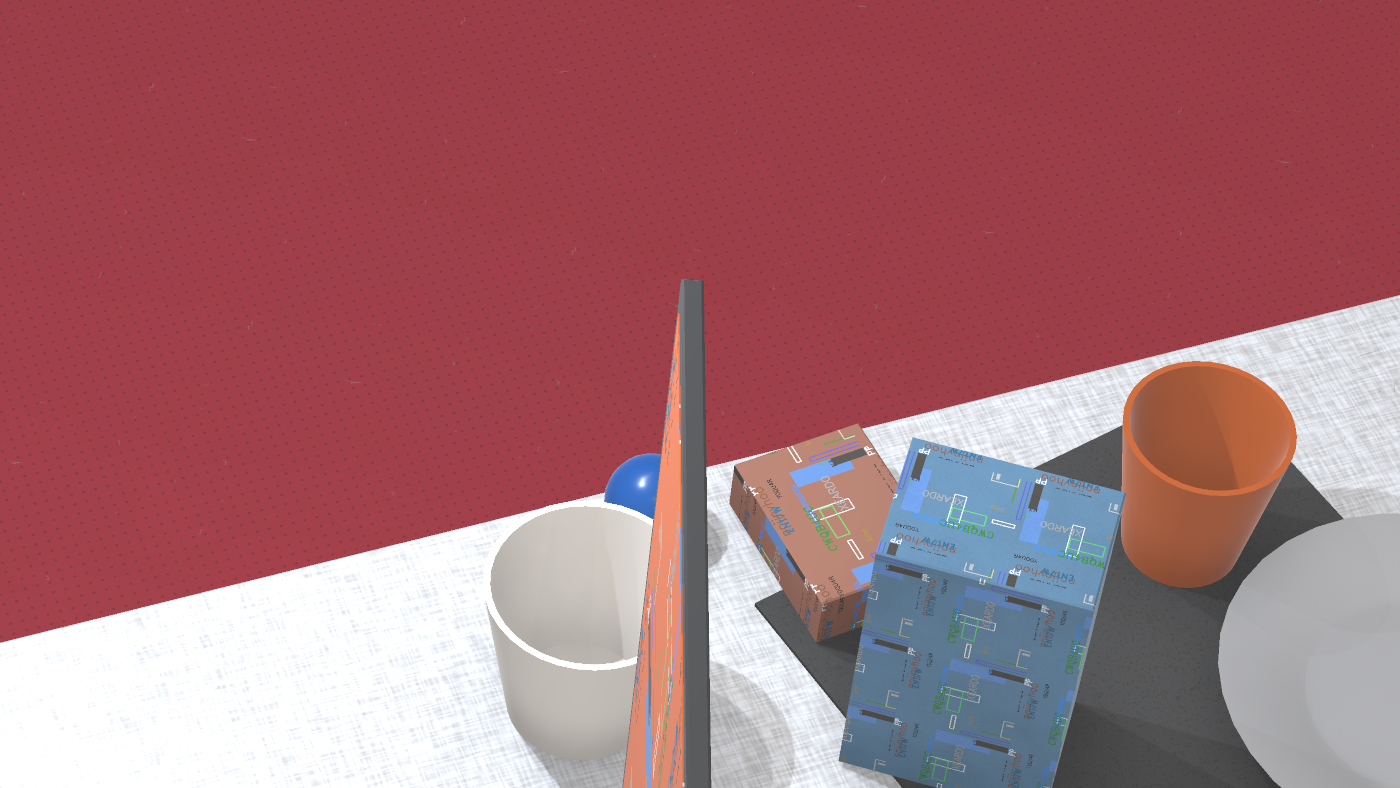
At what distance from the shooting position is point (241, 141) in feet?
10.458

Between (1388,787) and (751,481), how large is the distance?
31.0 centimetres

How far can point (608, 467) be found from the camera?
301.9 cm

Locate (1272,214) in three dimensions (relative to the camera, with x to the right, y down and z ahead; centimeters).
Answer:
(41.8, -13.1, 322.3)

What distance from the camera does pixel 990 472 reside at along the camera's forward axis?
1.830 m

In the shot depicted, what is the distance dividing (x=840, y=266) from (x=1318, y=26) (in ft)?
1.508

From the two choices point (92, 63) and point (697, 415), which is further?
point (92, 63)

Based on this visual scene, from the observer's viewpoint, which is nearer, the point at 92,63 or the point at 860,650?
the point at 860,650

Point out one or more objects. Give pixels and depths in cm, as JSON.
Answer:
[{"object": "cup", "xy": [1199, 468], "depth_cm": 200.6}]

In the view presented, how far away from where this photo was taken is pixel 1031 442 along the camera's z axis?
6.688ft

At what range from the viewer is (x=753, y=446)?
9.978 ft

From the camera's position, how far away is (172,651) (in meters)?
1.922

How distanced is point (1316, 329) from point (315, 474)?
1057 millimetres

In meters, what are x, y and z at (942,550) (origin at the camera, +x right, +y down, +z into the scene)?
(0.099, 0.064, 1.801)

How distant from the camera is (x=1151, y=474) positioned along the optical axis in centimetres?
192.6

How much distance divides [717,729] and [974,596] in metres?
0.169

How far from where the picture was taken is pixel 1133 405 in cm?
195.2
